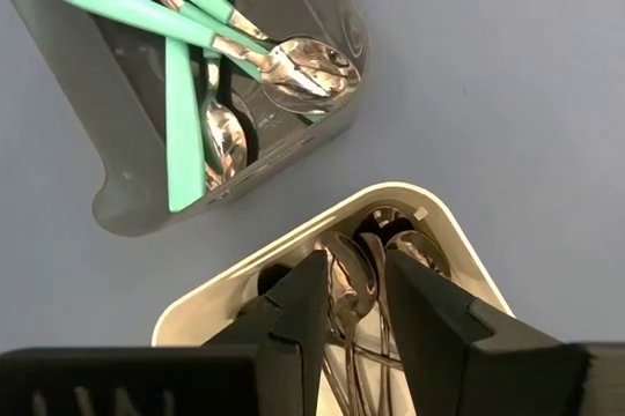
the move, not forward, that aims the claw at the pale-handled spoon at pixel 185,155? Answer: left 8.7 cm; up 1.2 cm
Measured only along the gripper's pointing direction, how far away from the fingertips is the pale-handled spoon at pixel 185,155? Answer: ~10.0 cm
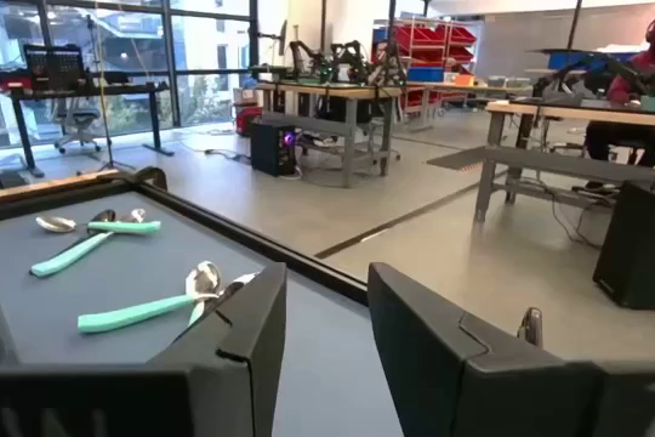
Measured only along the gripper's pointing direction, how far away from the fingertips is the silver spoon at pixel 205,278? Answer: ~29.4 cm
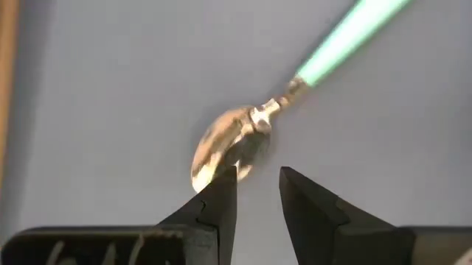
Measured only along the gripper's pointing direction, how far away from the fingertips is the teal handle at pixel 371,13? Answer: ~4.0 cm
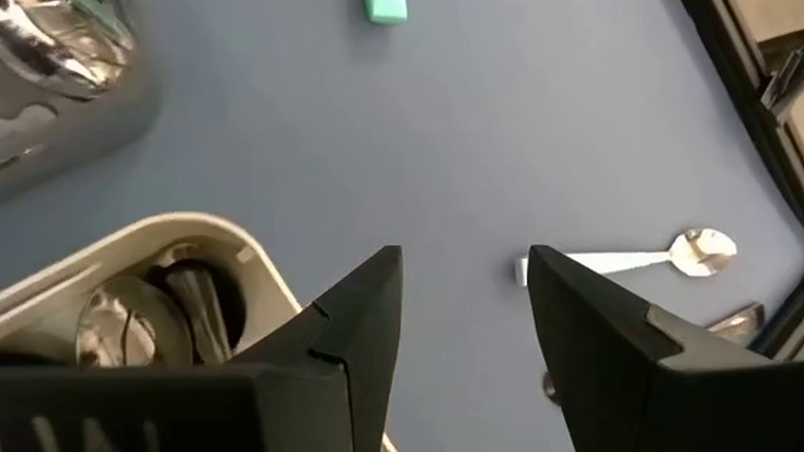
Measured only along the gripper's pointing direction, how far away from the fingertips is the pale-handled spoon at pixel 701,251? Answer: ~16.0 cm
